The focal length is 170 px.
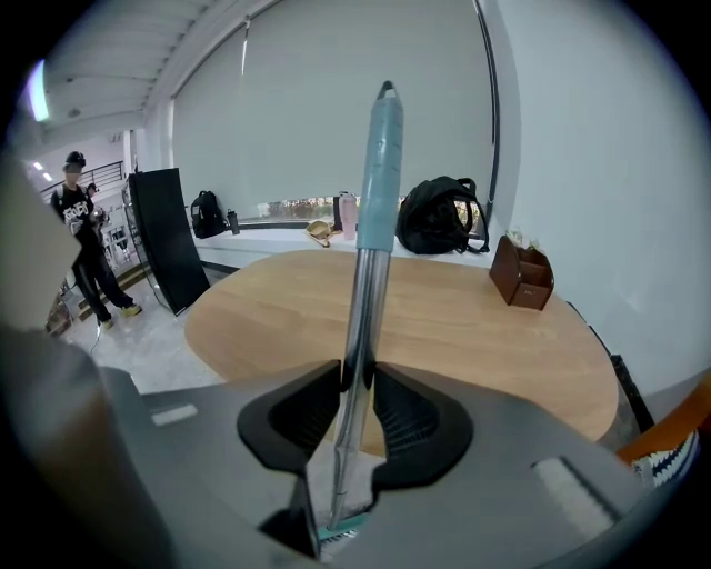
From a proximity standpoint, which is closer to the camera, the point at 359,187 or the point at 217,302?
the point at 217,302

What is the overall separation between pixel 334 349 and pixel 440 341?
0.527ft

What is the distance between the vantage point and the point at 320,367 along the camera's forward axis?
0.298ft

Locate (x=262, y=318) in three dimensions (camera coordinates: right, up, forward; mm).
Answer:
(-182, -70, 289)

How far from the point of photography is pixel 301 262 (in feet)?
1.692

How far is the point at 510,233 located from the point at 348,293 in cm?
42.9

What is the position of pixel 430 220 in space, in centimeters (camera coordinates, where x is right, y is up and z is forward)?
(29.7, 25.3, 64.1)

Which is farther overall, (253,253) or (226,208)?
(226,208)

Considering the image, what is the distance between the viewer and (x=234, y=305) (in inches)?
12.74

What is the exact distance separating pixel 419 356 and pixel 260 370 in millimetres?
223

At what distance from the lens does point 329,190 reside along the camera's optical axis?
97.8 centimetres

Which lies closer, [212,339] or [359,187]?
[212,339]

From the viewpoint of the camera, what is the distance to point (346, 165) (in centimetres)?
86.9

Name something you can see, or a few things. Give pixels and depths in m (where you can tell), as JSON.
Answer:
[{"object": "metal handle", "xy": [370, 255], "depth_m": 0.092}, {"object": "person", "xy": [83, 245]}]

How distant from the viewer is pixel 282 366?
20.6 centimetres

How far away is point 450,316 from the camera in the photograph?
282 mm

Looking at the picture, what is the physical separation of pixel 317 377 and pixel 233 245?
5.262ft

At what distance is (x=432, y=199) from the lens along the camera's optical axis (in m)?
0.585
